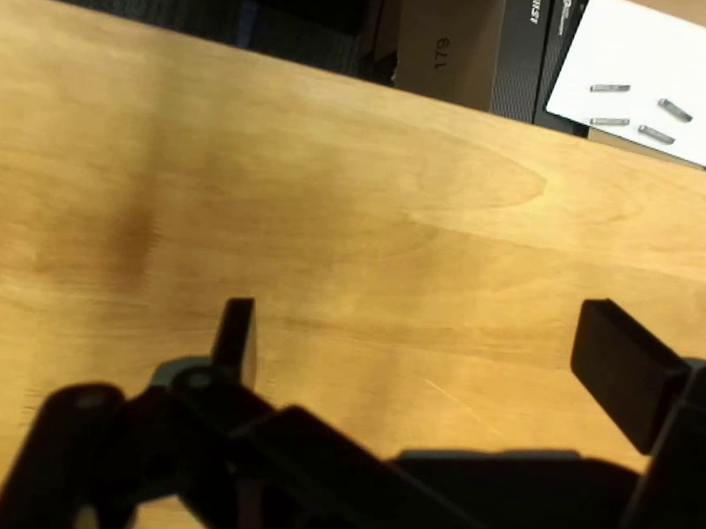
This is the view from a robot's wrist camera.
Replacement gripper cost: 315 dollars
Which of the surface at (487, 240) and the surface at (65, 524) is at the greater distance from the camera?
=> the surface at (487, 240)
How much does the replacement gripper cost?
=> 315 dollars
How far does the panel located at (665, 69) lie from the point of view of this shot? [millimetres]
=> 1041 millimeters
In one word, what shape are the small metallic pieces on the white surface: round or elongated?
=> Elongated
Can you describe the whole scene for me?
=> A light wooden tabletop fills most of the view, with the dark fingers of a gripper reaching in at the bottom. Beyond the table's far edge are a brown box, a dark ridged item and a white surface holding four small metallic pieces.
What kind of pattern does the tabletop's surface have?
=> It has a natural wood grain with some darker patches.
Check the photo: how much farther is the surface at (352, 52) than the surface at (191, 78)? [millimetres]
=> 819 millimeters
